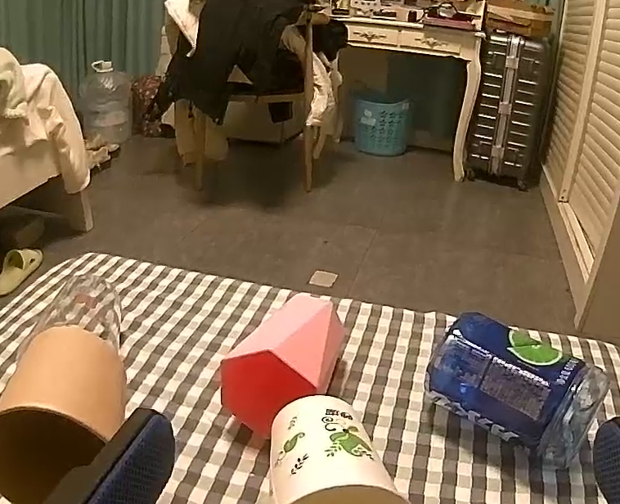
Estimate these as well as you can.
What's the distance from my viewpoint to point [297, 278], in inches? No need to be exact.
58 inches

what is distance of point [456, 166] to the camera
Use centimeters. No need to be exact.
226 centimeters

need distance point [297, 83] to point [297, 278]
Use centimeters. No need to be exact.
82 centimeters

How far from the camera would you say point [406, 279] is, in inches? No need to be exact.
59 inches

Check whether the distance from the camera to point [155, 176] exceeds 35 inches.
yes

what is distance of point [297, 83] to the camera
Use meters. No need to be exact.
1.86 meters

